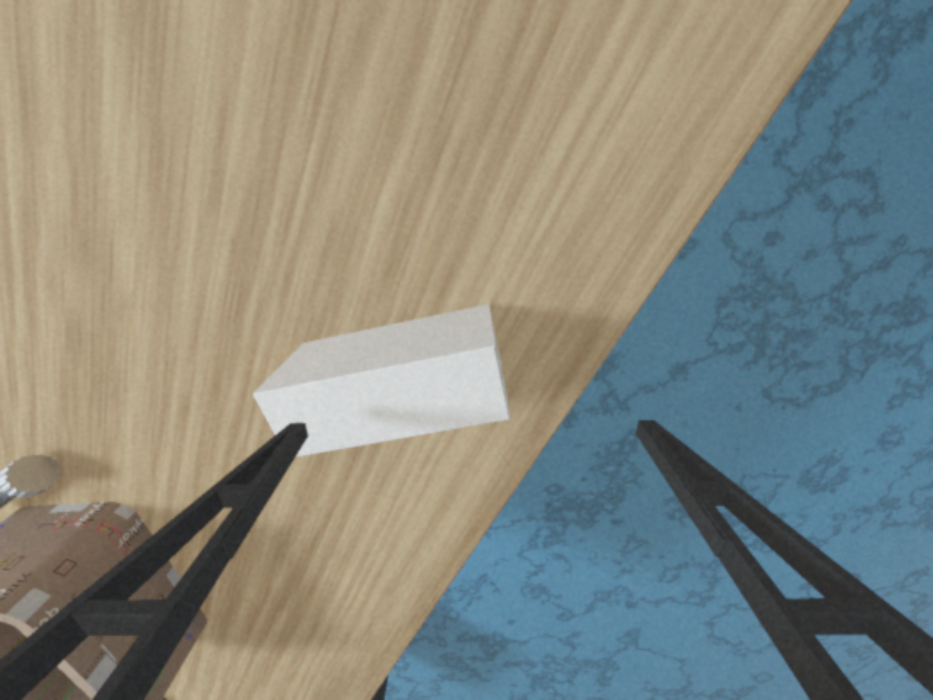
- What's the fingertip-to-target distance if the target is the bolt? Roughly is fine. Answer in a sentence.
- Measured from the fingertips, the bolt is 22 cm away.
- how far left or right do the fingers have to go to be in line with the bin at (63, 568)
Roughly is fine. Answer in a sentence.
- Centering the tool tip on the bin calls for a sideways translation of 19 cm to the left.
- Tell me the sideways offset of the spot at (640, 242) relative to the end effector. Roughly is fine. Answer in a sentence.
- To line the gripper up with the spot at (640, 242), it needs to move 6 cm to the right.
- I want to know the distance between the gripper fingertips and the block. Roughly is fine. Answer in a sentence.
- Measured from the fingertips, the block is 3 cm away.
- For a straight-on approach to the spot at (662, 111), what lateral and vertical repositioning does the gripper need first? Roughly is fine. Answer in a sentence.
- The horizontal and vertical correction to target the spot at (662, 111) is 6 cm to the right and 9 cm up.
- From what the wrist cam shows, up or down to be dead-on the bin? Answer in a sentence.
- In the wrist camera image, pointing straight at the bin requires the gripper to move down.
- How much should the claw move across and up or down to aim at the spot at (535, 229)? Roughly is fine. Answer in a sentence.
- For a straight-on approach to the spot at (535, 229), shift the end effector 2 cm to the right and 5 cm up.
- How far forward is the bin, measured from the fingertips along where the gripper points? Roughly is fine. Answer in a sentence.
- Depth-wise, along the approach, the bin lies in front of the fingers by 2 cm.
